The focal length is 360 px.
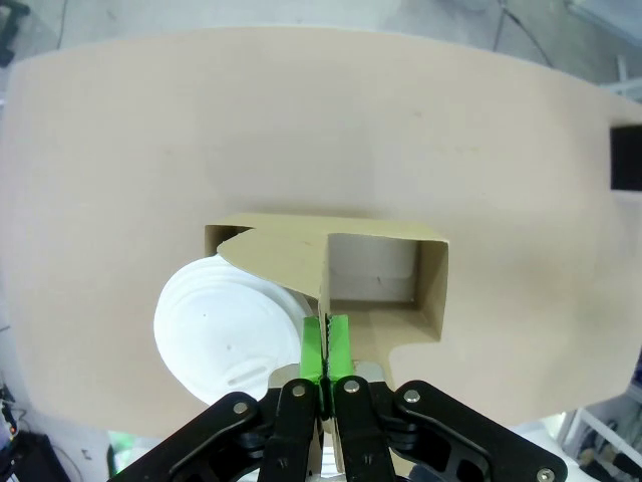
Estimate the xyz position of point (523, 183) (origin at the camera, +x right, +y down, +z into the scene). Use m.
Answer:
(0.292, -0.091, 0.464)

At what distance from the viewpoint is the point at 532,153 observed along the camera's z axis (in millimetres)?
459

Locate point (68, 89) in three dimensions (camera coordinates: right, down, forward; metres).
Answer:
(-0.361, -0.224, 0.398)

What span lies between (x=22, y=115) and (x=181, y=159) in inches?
11.63

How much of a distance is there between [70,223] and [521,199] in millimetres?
642

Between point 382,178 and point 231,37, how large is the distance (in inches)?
10.69

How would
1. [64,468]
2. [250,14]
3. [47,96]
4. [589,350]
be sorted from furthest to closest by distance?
1. [64,468]
2. [250,14]
3. [589,350]
4. [47,96]

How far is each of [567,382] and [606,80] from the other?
159.8 centimetres

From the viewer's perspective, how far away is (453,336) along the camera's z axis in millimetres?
488

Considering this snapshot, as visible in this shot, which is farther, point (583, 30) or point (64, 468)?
point (64, 468)

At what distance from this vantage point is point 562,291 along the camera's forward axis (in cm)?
49.4

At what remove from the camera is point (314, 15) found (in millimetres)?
1164

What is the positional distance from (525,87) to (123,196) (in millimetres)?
587

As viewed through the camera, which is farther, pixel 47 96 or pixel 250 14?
pixel 250 14

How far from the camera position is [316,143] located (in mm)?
438

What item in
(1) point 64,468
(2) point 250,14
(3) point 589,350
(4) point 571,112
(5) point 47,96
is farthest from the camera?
(1) point 64,468

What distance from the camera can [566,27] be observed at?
1.204m

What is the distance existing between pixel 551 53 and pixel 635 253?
47.48 inches

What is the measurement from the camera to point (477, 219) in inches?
18.37

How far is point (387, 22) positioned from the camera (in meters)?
1.180

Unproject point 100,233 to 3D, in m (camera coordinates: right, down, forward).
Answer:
(-0.299, -0.018, 0.432)

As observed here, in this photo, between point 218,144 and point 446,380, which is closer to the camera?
point 218,144

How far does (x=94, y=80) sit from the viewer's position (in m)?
0.401
